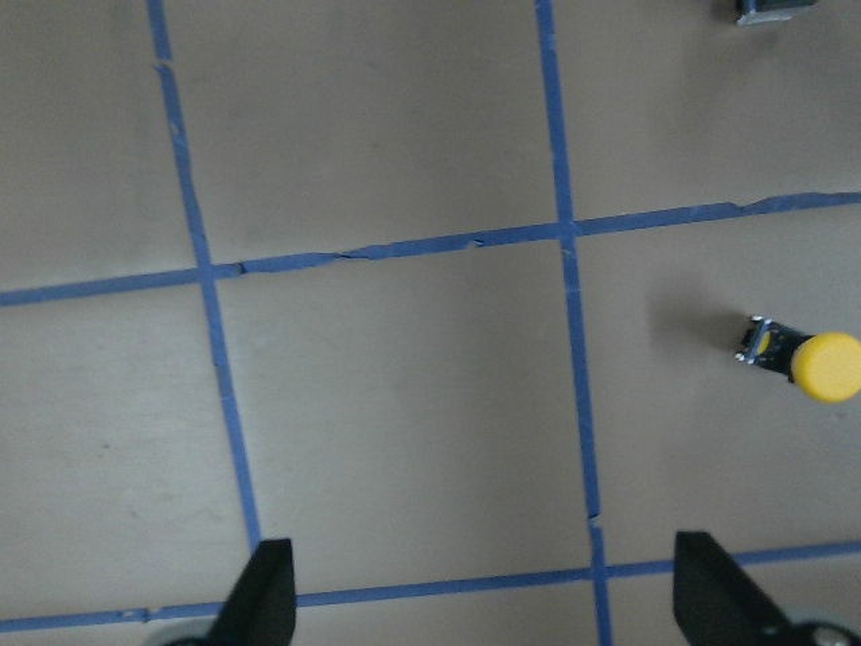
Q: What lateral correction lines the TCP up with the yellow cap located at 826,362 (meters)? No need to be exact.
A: For the yellow cap located at 826,362: 0.20 meters to the right.
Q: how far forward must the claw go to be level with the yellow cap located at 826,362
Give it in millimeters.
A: I'd say 173 millimeters.
